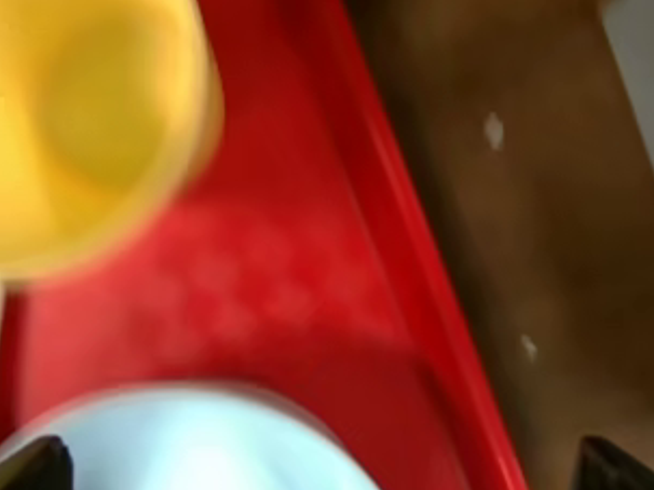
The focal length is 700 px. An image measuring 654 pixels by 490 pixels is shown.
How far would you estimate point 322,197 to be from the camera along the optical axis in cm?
20.6

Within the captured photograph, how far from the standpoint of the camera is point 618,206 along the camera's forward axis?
0.205 metres

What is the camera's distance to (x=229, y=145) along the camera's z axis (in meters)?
0.205

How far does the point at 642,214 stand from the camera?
8.06 inches

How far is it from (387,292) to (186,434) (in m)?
0.070

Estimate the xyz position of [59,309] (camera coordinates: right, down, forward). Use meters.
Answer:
(-0.081, 0.019, 0.211)

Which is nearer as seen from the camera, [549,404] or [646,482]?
[646,482]

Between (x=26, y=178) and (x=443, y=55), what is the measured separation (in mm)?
118

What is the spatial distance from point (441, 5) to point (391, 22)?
0.049 ft

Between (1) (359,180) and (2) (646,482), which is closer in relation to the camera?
(2) (646,482)

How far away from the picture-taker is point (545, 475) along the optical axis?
0.215 m

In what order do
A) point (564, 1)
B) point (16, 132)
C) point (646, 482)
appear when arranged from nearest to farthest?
point (646, 482)
point (16, 132)
point (564, 1)

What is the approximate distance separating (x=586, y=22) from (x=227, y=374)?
147mm

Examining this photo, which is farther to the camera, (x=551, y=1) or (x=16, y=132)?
(x=551, y=1)

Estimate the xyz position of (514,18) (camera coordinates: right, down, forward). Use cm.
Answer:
(5.4, -6.5, 20.0)

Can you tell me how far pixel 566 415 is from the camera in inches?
8.37

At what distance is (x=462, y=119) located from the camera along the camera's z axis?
204mm

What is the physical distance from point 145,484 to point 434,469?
0.282 feet

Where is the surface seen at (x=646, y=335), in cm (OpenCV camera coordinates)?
(9.5, 2.7, 20.9)

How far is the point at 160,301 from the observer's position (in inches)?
8.28

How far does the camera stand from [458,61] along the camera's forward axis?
20.2 cm

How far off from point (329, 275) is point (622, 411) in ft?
0.321

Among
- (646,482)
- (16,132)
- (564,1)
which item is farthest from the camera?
(564,1)
